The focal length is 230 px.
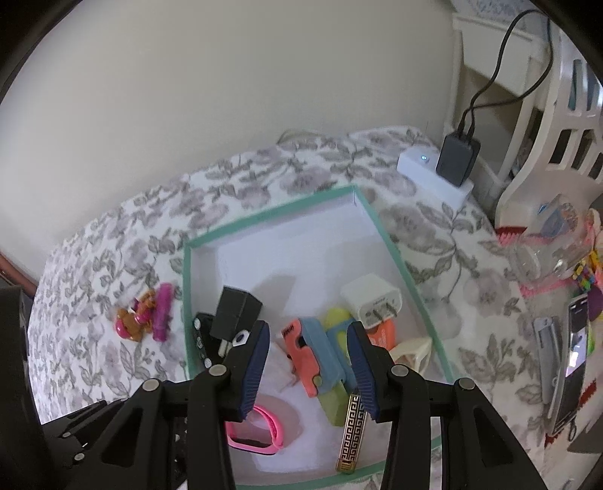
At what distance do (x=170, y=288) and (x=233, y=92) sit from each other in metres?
0.351

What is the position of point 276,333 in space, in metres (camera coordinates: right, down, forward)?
(-0.030, 0.068, 0.226)

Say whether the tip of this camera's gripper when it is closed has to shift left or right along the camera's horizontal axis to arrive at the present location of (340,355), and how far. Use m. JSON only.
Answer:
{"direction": "right", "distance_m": 0.029}

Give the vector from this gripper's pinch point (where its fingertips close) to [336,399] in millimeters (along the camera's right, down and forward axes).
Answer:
(24, 72, 36)

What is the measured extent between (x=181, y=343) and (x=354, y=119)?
48.3cm

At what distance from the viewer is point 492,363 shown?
16.7 cm

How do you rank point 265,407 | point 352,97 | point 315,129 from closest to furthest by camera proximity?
point 265,407 < point 352,97 < point 315,129

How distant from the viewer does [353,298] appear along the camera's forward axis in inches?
7.58

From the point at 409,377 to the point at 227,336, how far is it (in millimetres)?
166

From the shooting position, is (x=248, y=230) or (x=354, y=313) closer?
(x=354, y=313)

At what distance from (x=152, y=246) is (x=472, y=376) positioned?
471 mm

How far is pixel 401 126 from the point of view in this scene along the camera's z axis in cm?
37.5

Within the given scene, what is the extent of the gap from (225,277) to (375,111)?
1.363ft

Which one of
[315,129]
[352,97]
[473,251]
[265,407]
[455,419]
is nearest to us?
[455,419]

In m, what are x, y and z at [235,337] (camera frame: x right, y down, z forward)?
(-0.063, 0.065, 0.195)

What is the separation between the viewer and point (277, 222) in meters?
0.289

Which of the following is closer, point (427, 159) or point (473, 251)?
point (473, 251)

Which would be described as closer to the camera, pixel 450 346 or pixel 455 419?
pixel 455 419

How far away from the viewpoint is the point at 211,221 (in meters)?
0.322

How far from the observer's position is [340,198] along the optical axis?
0.283m

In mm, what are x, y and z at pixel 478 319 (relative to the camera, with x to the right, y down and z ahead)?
(185, 57, 194)

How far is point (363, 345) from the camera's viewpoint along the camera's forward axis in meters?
0.092

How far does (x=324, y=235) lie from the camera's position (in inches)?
10.76

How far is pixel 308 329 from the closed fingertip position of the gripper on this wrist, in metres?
0.063

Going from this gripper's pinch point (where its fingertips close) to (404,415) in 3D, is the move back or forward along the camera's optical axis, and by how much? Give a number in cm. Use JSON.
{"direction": "back", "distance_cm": 7.7}

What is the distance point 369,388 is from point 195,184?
1.421 feet

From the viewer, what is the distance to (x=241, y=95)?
12.87 inches
